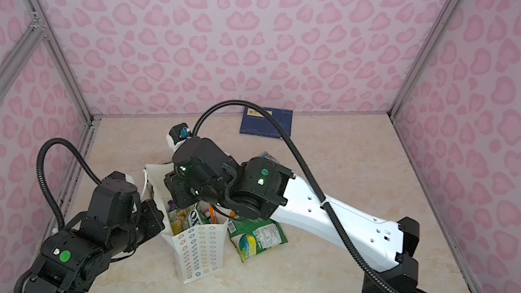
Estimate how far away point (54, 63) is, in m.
1.033
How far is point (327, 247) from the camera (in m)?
0.906
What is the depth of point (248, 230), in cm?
90.0
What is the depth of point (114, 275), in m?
0.854
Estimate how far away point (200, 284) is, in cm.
83.9
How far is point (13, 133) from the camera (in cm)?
85.4
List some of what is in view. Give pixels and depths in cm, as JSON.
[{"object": "aluminium frame strut", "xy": [33, 30], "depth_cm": 90.2}]
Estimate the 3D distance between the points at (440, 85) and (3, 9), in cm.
127.3
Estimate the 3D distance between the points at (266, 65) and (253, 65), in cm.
4.4
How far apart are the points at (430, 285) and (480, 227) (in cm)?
22.2
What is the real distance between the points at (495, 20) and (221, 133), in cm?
82.3
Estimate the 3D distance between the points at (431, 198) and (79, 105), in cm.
126.4
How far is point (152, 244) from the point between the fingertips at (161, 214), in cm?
8.1
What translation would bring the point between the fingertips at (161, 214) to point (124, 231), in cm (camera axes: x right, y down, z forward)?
-3.0, -0.7, -16.5
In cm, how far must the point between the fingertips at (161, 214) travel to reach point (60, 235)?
26.3
